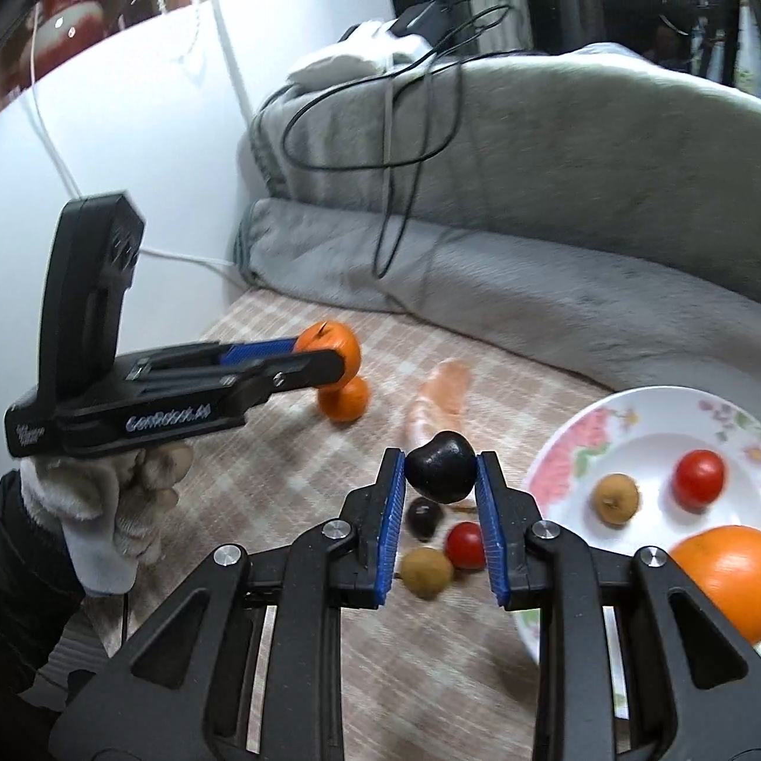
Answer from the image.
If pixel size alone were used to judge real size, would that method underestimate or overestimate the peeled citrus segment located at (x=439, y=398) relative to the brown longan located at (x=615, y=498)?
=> underestimate
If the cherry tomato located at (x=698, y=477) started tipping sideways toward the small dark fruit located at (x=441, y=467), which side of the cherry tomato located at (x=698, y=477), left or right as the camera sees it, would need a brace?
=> left
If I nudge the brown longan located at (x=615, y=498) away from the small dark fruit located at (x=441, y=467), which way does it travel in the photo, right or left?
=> right
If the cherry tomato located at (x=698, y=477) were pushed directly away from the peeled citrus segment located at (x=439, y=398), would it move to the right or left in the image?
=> right
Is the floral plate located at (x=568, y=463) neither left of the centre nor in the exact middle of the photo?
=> yes
